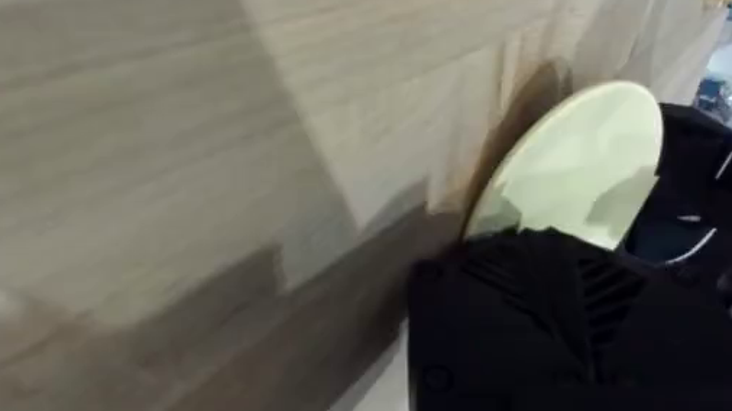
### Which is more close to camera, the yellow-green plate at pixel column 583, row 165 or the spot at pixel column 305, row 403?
The spot at pixel column 305, row 403

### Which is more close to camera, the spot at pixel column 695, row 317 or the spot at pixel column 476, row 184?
The spot at pixel column 695, row 317

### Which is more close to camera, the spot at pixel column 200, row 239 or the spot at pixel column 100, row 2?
The spot at pixel column 100, row 2

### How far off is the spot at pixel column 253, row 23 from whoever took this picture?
8.0 centimeters

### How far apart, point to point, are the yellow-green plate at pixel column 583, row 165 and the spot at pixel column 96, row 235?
17.2 centimeters

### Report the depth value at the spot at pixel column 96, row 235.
7.2 centimeters

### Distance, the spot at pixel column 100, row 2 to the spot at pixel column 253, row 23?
2.3 centimeters

